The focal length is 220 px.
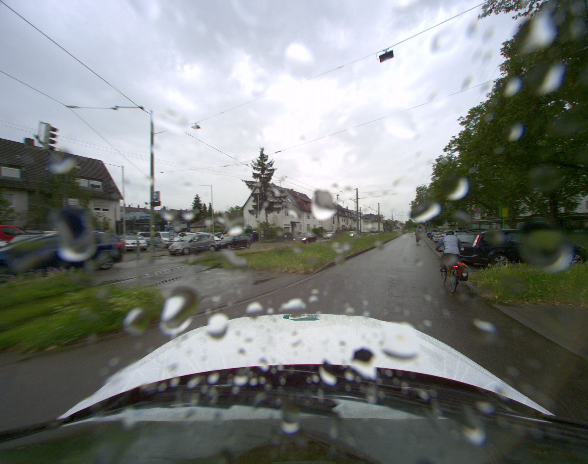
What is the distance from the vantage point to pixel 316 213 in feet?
190

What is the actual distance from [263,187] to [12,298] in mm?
32359

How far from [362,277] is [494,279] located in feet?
11.9

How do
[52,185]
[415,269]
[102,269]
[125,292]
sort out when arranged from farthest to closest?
1. [52,185]
2. [102,269]
3. [415,269]
4. [125,292]

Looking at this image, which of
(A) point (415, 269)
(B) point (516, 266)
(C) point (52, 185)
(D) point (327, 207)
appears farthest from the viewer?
(D) point (327, 207)

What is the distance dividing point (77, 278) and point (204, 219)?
5452cm

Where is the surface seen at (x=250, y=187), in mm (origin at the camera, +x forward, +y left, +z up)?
(34335, 7430, 6631)

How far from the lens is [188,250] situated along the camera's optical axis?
1681 cm

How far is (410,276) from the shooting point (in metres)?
7.50

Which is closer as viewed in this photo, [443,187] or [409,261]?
[409,261]

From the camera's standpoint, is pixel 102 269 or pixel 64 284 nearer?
pixel 64 284

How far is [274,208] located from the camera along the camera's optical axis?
3539cm

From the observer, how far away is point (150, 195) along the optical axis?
1834cm

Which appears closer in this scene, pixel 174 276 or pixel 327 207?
pixel 174 276

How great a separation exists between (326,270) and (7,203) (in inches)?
1372

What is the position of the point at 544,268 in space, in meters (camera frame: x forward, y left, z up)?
(6.47, -7.26, -1.10)

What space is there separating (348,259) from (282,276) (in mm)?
4591

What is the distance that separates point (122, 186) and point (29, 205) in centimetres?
1757

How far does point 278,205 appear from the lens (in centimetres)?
3743

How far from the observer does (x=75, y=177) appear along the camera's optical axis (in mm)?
27438

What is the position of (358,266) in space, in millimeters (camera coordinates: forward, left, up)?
(9140, -2528, -1453)

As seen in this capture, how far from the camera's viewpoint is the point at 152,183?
1854 centimetres

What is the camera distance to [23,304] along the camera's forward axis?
4511 mm
